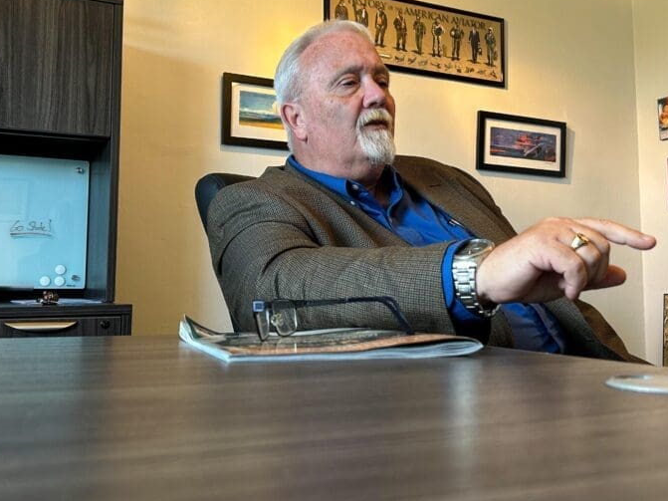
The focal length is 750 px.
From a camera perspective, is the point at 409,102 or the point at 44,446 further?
the point at 409,102

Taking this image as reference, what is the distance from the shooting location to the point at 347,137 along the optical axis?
6.12ft

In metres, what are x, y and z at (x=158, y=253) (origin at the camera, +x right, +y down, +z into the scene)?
(-0.63, 0.01, 2.71)

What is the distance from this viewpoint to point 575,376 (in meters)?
0.59

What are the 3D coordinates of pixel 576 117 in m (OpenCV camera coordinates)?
(1.21, -0.66, 3.66)

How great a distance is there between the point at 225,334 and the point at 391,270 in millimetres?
229

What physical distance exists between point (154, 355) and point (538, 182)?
3.02 m

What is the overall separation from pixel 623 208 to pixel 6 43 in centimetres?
292

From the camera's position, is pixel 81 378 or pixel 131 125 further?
pixel 131 125

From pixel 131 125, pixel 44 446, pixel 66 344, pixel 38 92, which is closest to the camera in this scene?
pixel 44 446

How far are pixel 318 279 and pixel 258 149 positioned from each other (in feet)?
6.17

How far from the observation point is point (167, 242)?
2727mm

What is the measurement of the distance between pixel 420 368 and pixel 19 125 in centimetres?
184

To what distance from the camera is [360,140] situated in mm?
1841

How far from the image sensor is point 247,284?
1206 millimetres

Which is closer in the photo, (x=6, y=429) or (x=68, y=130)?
(x=6, y=429)

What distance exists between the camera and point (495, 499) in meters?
0.24

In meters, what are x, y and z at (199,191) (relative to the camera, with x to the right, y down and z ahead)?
(-0.32, -0.14, 1.80)

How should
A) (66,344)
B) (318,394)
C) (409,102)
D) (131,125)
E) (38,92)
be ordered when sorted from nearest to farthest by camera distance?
(318,394) < (66,344) < (38,92) < (131,125) < (409,102)

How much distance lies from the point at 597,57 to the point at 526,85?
0.52 m

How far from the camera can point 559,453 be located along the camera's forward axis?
305 mm

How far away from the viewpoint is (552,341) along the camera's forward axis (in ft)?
4.72

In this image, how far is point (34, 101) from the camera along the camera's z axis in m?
2.15
